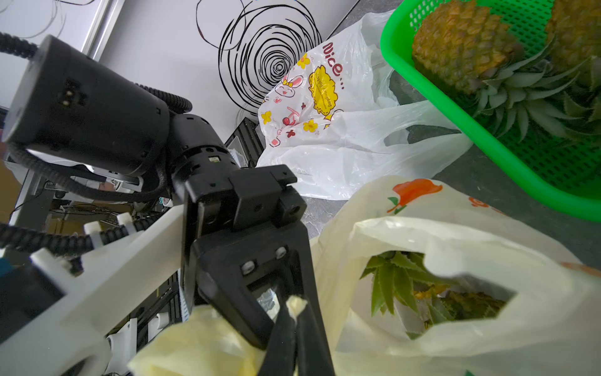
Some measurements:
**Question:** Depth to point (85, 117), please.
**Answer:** approx. 10.9 cm

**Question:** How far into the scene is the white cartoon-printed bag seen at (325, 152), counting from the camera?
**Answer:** approx. 43.3 cm

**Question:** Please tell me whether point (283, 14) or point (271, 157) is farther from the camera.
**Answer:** point (283, 14)

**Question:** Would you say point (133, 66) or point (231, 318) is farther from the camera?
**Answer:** point (133, 66)

